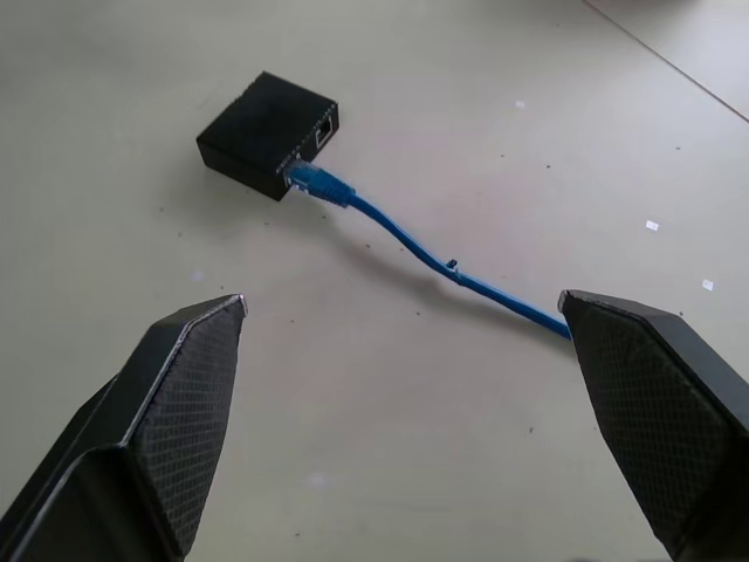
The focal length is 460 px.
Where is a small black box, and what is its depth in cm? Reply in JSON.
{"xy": [279, 122], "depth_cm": 21.7}
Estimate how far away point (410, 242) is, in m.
0.200
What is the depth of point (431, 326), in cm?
18.8
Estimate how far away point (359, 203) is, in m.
0.205
